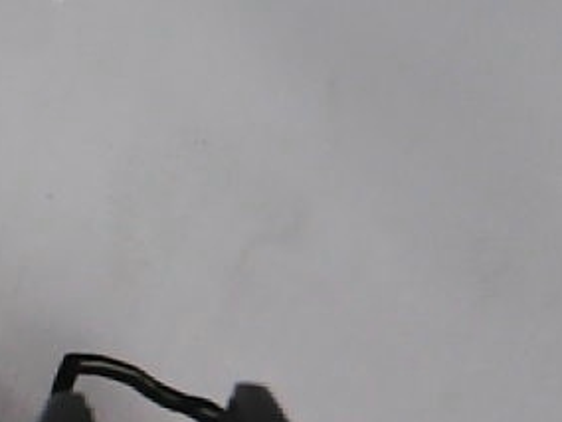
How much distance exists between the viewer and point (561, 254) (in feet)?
0.60

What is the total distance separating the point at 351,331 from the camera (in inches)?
7.49

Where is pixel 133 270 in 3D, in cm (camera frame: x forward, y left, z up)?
(19.9, 3.0, -1.2)

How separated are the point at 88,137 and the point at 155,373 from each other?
0.167 ft

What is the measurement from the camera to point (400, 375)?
0.19m

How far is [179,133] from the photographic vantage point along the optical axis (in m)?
0.20

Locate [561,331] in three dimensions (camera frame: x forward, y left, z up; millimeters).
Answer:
(183, -49, -21)

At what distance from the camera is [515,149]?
0.18 metres

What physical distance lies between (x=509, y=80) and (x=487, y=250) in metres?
0.03

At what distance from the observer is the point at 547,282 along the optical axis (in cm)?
18.3

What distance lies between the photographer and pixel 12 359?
0.20m

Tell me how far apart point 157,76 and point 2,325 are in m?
0.06

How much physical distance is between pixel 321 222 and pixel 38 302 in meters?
0.06

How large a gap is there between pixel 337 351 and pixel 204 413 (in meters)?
0.03

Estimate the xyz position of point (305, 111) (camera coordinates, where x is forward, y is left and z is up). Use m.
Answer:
(0.191, -0.005, 0.019)

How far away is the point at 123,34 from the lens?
198 millimetres

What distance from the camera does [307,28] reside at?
191mm

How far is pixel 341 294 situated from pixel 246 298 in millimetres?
19
